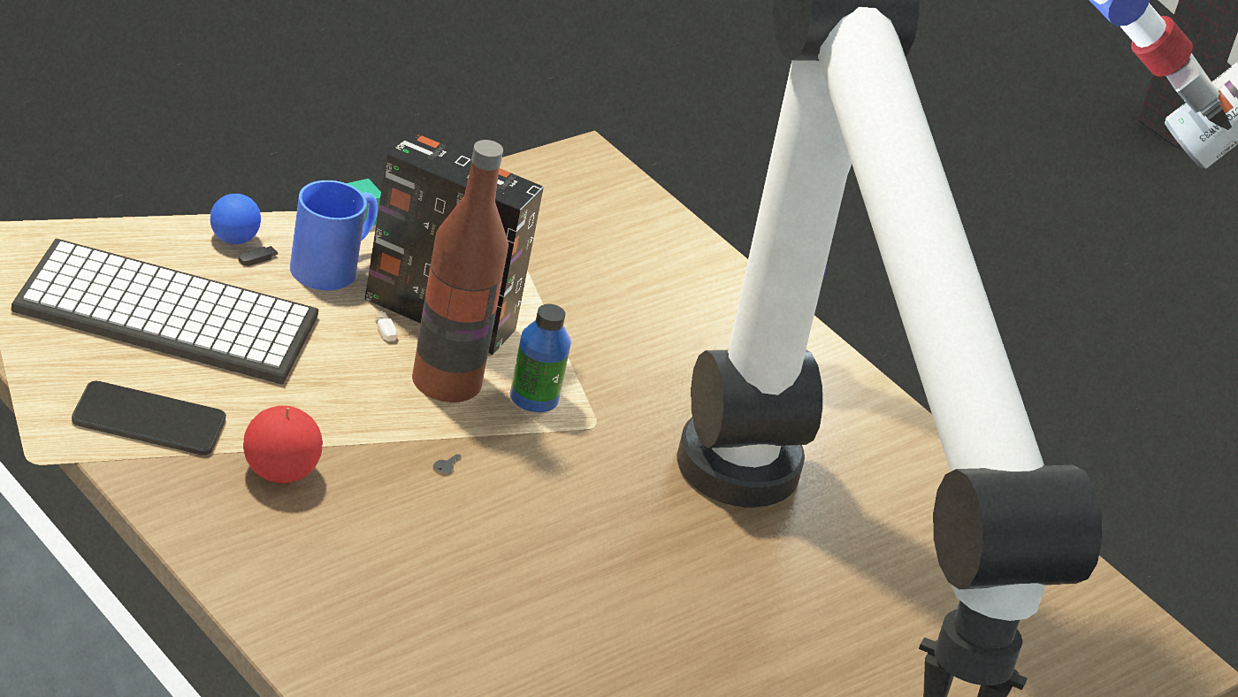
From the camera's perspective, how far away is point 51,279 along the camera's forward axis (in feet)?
9.91

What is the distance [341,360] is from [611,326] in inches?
12.65

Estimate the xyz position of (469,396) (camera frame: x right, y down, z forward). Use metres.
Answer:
(-0.159, 0.051, 3.011)

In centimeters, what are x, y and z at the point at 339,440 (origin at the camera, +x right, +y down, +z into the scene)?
(-29.0, 9.5, 292.1)

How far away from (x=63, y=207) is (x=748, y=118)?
4.339ft

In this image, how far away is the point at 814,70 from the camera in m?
2.69

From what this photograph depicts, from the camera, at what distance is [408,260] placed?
306.5 cm

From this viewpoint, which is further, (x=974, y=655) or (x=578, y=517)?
(x=578, y=517)

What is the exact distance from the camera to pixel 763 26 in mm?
5555

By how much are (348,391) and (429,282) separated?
0.495 feet

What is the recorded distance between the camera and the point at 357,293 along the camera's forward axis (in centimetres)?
312.7

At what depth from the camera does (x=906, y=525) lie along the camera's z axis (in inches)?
117.15

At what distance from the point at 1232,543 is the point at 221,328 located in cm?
208.1

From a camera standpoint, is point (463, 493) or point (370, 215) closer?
point (463, 493)

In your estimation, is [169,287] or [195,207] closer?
[169,287]

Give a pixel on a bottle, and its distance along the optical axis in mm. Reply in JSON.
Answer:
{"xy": [541, 361], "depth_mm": 2975}

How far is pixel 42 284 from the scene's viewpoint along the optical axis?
3.01 metres

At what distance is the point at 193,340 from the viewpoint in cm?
298.1
